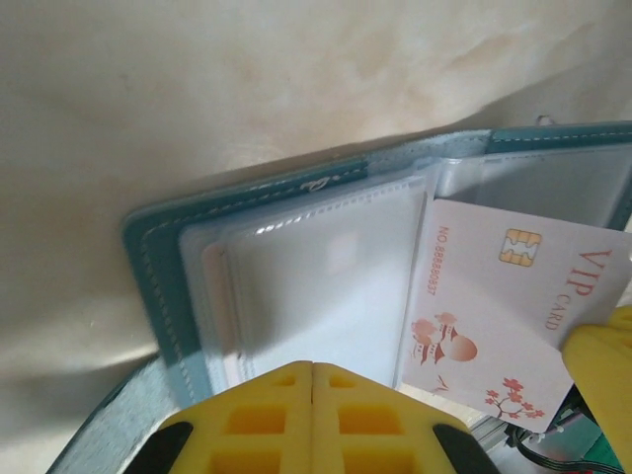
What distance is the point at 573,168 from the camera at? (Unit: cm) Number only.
11.7

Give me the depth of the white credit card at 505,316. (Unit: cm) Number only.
11.7

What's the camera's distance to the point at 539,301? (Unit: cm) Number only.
11.0

